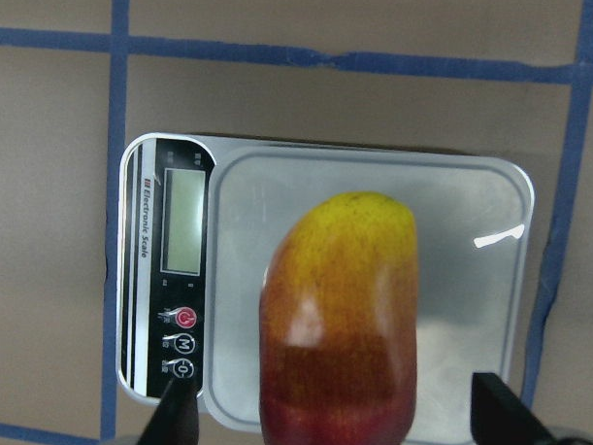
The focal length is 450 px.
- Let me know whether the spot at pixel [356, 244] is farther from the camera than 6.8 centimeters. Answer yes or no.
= Yes.
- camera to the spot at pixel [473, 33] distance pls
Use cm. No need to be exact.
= 23
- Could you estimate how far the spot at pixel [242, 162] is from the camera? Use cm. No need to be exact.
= 21
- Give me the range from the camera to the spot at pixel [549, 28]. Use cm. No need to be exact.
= 22
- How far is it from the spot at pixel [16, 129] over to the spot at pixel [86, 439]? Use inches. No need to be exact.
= 8
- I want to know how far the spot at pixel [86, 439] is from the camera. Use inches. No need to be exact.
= 11
